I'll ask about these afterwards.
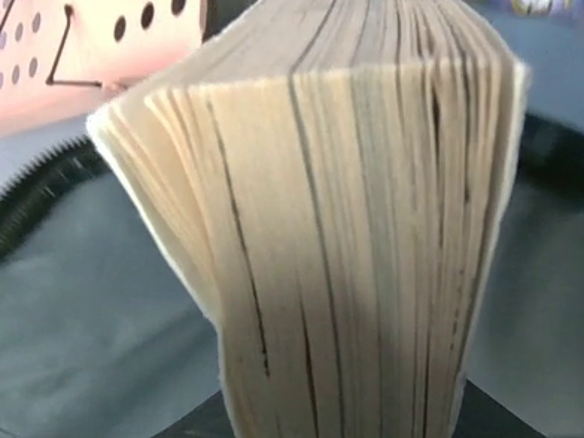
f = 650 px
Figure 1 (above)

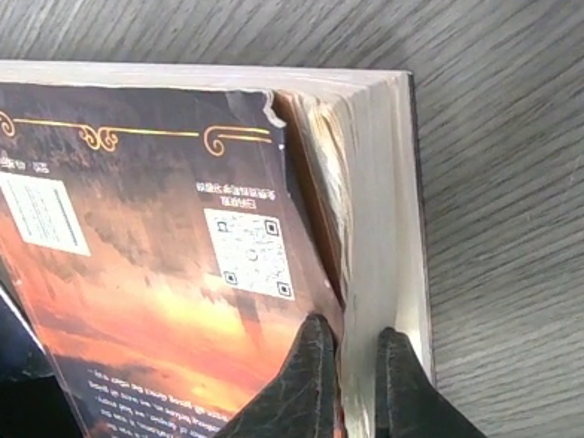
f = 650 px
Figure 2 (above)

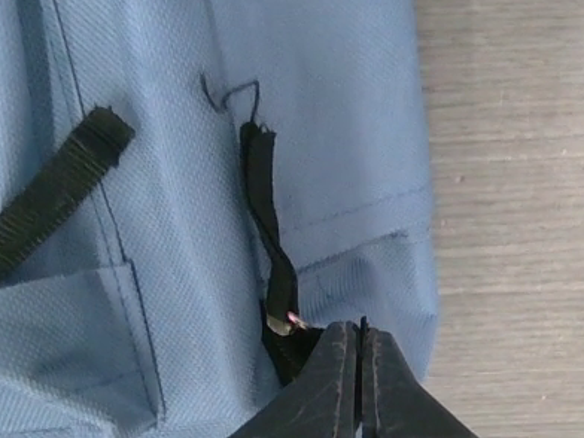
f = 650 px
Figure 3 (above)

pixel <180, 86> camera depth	0.170 m
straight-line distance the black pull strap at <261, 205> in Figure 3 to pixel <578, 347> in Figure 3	0.125 m
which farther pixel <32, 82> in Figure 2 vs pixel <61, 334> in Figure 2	pixel <61, 334> in Figure 2
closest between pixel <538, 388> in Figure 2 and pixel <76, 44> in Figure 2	pixel <538, 388> in Figure 2
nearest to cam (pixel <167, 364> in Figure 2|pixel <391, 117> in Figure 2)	pixel <391, 117> in Figure 2
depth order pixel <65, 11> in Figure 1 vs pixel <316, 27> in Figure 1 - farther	pixel <65, 11> in Figure 1
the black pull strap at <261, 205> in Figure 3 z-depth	0.175 m
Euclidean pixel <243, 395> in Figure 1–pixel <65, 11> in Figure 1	0.610 m
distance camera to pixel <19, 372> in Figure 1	0.225 m
